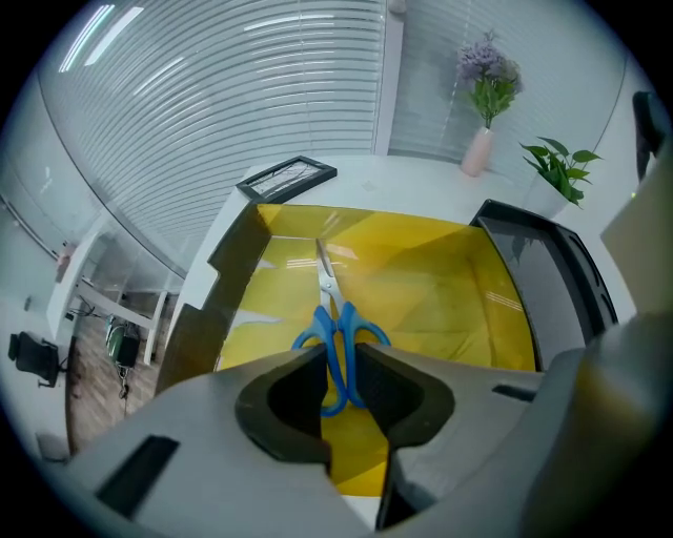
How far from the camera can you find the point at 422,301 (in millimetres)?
135

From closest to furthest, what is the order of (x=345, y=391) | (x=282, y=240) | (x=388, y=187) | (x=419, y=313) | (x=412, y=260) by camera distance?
(x=345, y=391) → (x=419, y=313) → (x=412, y=260) → (x=282, y=240) → (x=388, y=187)

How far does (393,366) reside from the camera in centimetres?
6.5

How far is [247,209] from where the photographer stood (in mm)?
140

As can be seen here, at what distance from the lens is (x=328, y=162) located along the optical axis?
31.7 cm

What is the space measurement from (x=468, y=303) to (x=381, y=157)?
1.204 ft

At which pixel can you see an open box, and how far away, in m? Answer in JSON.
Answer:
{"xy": [226, 285], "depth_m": 0.124}

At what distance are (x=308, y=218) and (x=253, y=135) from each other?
343 mm

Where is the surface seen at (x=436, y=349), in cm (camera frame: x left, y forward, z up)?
(-8.3, 11.2, -6.8)

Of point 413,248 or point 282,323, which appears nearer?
point 282,323

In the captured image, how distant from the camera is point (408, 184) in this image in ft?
0.859

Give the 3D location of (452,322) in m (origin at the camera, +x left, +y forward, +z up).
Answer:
(-0.105, 0.123, -0.049)

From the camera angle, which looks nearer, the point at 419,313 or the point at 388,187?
the point at 419,313

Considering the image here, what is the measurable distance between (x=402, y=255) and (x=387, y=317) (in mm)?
70

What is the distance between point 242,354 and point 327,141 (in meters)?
0.437

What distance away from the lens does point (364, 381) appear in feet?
0.290

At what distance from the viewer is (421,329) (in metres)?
0.122

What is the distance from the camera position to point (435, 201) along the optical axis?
0.769 feet
